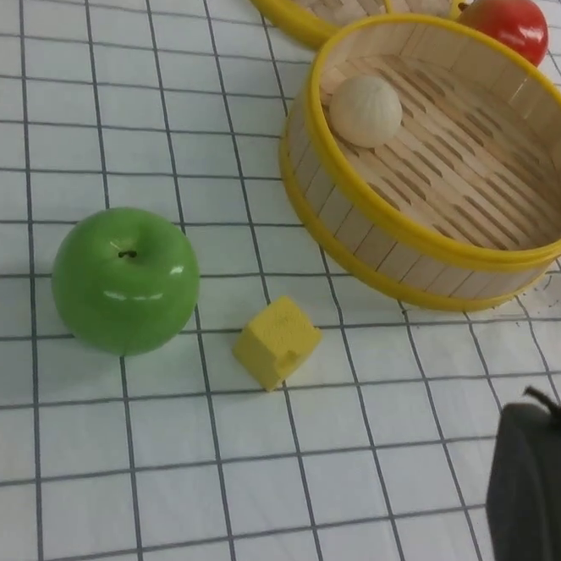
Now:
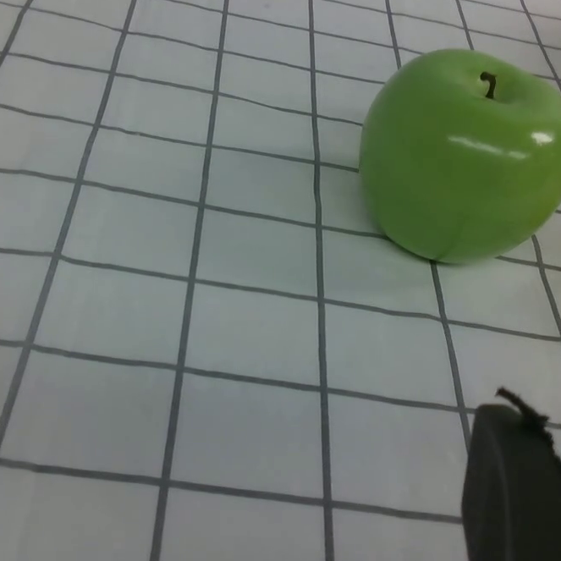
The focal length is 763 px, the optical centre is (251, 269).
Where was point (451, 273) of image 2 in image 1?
[134, 358]
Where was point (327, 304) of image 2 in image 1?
[40, 407]
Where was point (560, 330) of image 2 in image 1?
[206, 385]
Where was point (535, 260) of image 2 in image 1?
[195, 328]
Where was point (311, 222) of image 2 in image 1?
[28, 335]
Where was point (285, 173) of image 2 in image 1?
[6, 291]
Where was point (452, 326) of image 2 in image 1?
[131, 402]
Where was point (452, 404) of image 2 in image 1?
[126, 467]
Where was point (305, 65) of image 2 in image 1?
[21, 166]
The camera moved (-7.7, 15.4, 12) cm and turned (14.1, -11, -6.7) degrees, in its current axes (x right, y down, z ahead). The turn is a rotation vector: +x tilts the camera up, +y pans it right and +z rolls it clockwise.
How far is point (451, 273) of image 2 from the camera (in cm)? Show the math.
Same point in image 1: (134, 358)
Lens distortion: small
Corrected for the turn = (134, 358) rotated by (-14.1, 11, 6.7) degrees = (258, 549)
Shift in y = 549 − 273 = 276 px
Pixels from centre = 549 − 269 = 280 px
Depth = (focal length × move down − pixels from centre × move ahead) / shift = (763 × 15.4 − 280 × 12) / 276 = (11750.2 − 3360) / 276 = 8390.2 / 276 = 30.4 cm
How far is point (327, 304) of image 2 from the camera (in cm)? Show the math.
Same point in image 1: (40, 407)
Lens distortion: small
Corrected for the turn = (40, 407) rotated by (-14.1, 11, 6.7) degrees = (156, 586)
Shift in y = 586 − 304 = 282 px
Pixels from centre = 586 − 269 = 317 px
Depth = (focal length × move down − pixels from centre × move ahead) / shift = (763 × 15.4 − 317 × 12) / 282 = (11750.2 − 3804) / 282 = 7946.2 / 282 = 28.2 cm
